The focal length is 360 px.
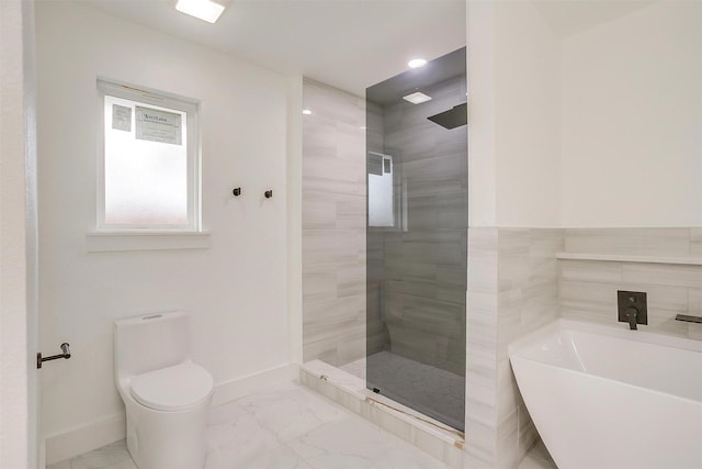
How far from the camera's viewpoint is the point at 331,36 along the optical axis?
232 centimetres

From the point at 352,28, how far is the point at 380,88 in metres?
0.82

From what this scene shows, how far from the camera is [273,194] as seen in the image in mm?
2797

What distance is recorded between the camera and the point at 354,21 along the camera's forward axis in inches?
84.9

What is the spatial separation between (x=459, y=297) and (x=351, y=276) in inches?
42.1

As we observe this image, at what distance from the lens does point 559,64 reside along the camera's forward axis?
2338mm

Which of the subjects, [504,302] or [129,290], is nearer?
[504,302]

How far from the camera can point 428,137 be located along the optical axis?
264cm

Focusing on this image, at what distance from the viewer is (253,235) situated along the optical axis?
8.81 feet

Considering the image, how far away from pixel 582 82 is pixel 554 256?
111 centimetres

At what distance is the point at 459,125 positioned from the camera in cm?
231

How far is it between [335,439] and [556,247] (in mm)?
1807

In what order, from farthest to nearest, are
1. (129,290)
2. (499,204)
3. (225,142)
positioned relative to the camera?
1. (225,142)
2. (129,290)
3. (499,204)

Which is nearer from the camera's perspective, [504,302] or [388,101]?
[504,302]

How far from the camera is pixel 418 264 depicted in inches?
110

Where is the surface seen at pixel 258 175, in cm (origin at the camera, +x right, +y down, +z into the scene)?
(-70, -45, 270)

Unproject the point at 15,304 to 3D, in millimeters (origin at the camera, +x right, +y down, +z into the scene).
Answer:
(-563, 118, 603)

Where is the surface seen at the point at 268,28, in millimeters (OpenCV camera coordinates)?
(-513, -1278, 2225)

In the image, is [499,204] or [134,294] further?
[134,294]

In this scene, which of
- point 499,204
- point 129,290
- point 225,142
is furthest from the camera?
point 225,142

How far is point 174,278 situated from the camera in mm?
2303

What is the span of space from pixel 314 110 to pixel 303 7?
98cm

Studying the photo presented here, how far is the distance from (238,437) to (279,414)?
0.32 m
